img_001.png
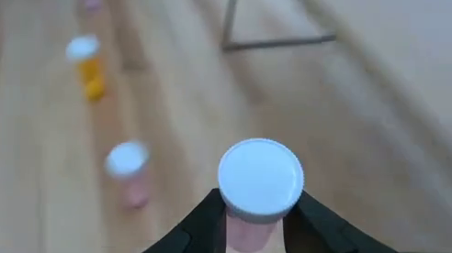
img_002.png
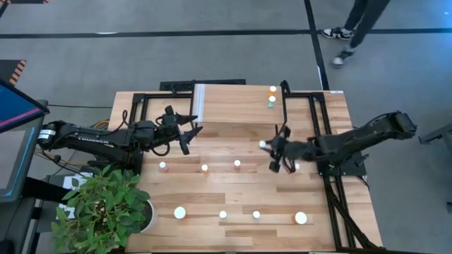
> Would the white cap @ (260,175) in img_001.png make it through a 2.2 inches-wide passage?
yes
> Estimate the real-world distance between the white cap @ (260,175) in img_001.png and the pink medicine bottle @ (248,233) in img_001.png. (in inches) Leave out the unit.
0.9
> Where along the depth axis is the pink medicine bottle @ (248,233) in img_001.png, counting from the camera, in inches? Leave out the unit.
3.9
